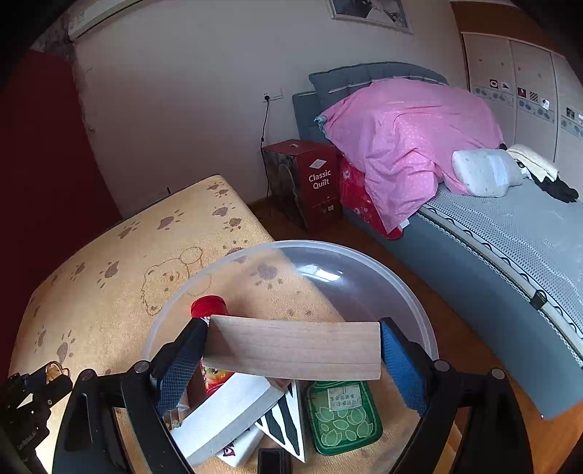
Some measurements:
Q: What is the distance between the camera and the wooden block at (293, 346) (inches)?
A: 4.1 in
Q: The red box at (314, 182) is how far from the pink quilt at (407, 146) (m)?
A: 0.611 m
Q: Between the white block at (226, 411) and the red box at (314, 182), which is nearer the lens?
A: the white block
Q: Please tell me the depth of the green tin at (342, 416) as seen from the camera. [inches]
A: 4.2 in
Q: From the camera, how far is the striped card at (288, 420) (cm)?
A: 10.5 cm
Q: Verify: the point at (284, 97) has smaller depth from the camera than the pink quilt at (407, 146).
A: no
